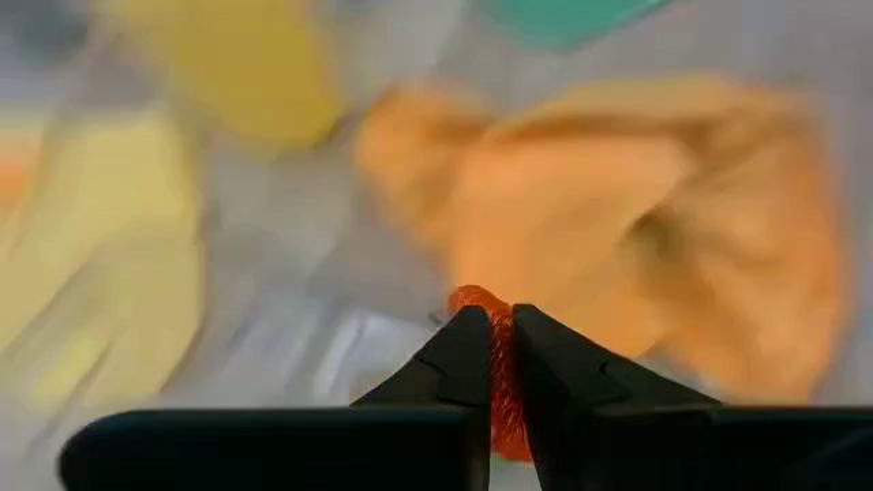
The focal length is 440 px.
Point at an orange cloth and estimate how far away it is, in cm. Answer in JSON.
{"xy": [629, 206], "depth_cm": 20.8}
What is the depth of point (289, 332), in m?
0.21
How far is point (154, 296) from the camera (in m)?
0.21
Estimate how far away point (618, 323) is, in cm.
19.5
